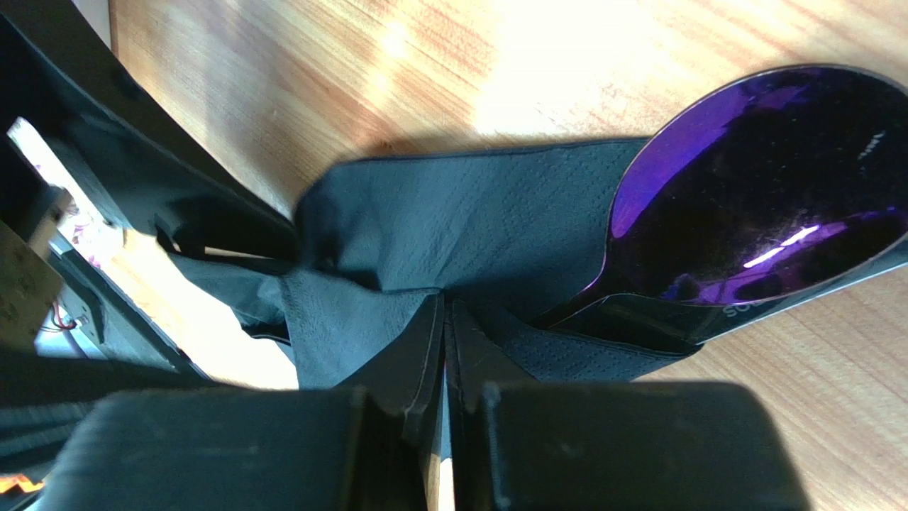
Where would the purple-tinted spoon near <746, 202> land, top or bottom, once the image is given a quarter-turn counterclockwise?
Top.

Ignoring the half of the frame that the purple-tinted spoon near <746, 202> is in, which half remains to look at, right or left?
Left.

